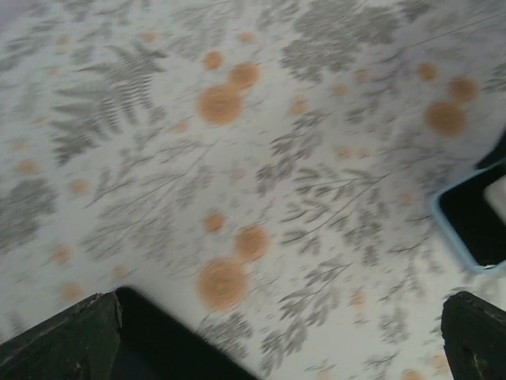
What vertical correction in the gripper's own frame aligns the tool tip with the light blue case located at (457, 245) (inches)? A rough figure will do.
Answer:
Down: 4 inches.
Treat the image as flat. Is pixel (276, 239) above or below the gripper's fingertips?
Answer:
Above.
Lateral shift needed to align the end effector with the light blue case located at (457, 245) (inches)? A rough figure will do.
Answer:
Right: 6 inches.
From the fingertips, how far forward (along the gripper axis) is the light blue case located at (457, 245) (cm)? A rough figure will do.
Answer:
17 centimeters.
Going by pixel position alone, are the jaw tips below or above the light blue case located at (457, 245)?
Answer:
Below.
